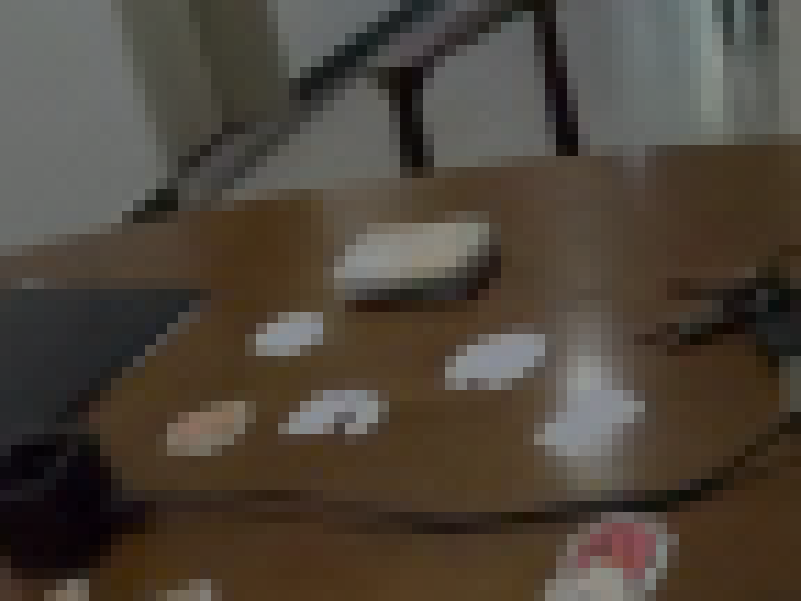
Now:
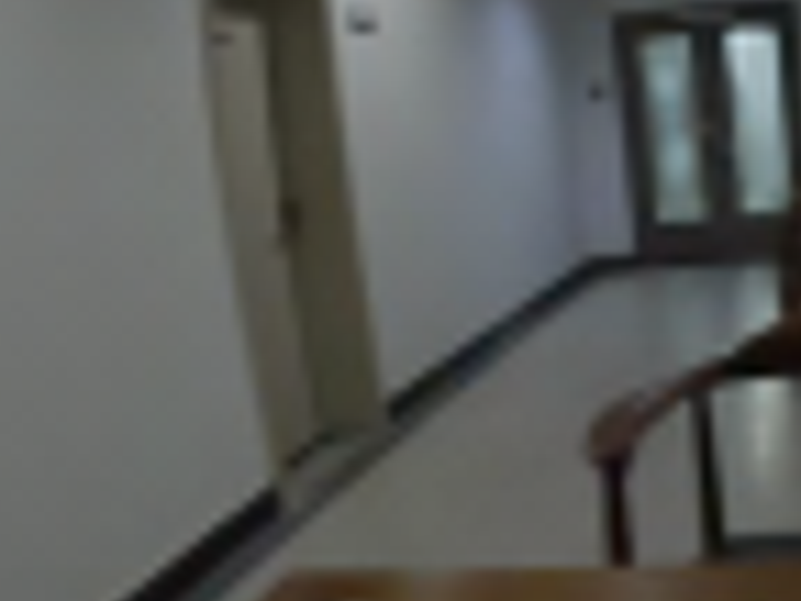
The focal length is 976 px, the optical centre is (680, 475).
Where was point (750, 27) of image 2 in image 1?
out of view
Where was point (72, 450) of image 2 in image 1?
out of view
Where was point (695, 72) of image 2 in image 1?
out of view
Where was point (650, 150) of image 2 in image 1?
out of view
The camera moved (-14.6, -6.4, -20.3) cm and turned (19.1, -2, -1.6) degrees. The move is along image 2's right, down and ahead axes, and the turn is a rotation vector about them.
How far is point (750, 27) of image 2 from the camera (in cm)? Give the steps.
In image 1: out of view, so can't triangulate
Estimated depth ≈ 663.3 cm
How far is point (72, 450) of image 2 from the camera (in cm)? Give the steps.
In image 1: out of view, so can't triangulate
Estimated depth ≈ 213.8 cm
